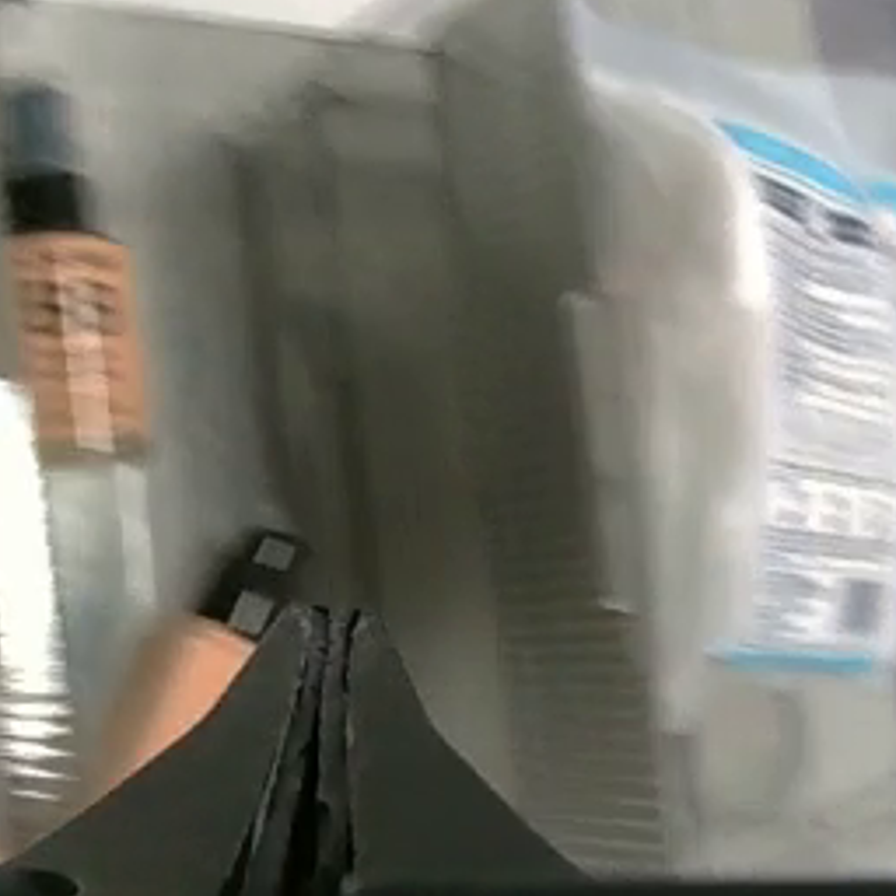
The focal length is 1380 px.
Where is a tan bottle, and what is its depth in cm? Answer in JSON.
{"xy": [64, 267], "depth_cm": 31.2}
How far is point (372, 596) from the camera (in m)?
0.447
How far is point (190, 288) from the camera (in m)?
0.425
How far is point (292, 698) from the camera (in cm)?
11.5
